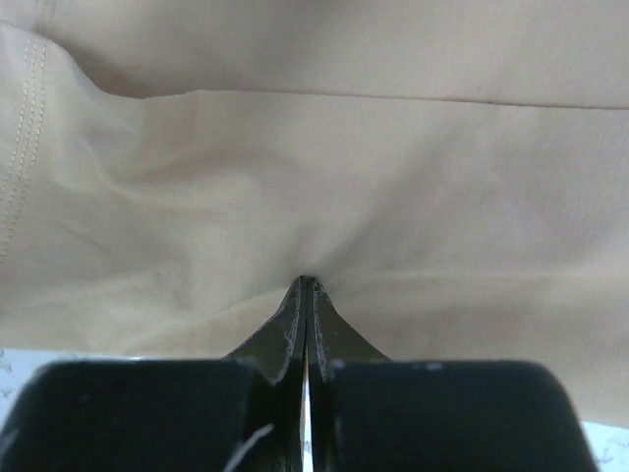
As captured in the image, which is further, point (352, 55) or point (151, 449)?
point (352, 55)

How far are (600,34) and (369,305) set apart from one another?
12.1 cm

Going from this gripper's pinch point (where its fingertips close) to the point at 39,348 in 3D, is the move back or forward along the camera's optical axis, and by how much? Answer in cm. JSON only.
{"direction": "forward", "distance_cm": 2.0}

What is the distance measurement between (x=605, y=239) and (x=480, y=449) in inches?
5.57

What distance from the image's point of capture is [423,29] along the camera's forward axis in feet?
0.43

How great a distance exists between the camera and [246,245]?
0.14 meters

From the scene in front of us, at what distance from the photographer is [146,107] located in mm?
142

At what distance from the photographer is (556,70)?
0.13 m

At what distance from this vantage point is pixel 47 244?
156 mm

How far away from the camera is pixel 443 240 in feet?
0.46

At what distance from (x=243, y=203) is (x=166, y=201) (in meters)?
0.03

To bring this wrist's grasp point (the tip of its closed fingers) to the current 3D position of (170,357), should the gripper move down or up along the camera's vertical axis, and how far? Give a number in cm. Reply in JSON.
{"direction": "down", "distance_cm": 3.0}

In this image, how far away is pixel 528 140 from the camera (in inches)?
5.25

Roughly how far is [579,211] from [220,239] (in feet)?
0.42

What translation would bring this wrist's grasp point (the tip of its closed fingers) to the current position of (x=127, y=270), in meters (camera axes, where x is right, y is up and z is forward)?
(-0.072, 0.007, 0.002)

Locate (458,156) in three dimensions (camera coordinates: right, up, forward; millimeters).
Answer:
(52, 28, 136)

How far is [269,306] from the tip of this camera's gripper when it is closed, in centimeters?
1.7

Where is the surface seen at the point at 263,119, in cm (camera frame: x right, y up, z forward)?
(-1.8, 4.3, 14.0)

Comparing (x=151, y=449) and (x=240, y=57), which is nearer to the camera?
(x=151, y=449)

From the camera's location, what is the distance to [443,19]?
0.13 meters

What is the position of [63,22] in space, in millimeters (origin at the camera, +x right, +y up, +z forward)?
(-94, 81, 143)

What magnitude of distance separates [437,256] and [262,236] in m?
0.07

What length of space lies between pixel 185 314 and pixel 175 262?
0.02 meters

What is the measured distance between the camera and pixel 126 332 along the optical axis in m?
0.16
